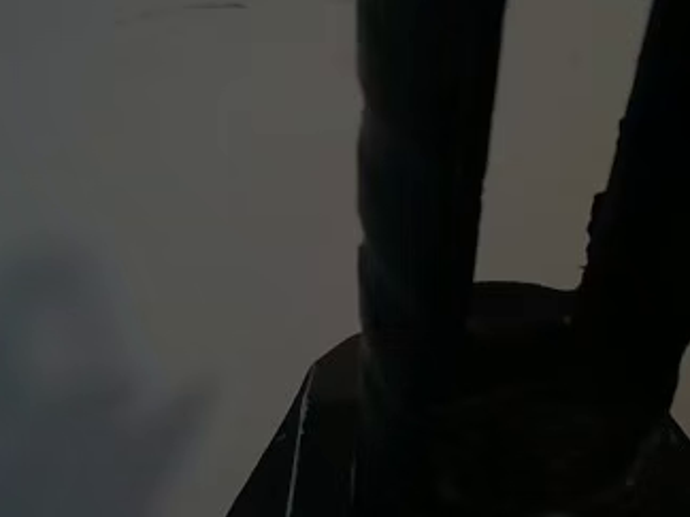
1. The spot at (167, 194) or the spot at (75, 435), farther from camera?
spot at (75, 435)
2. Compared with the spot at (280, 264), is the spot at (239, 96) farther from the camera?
no
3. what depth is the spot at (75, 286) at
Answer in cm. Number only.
25.4
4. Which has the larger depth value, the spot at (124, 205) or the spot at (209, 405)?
spot at (209, 405)
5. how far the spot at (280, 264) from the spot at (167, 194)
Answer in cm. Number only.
4.7
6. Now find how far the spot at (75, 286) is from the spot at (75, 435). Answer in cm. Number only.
6.5
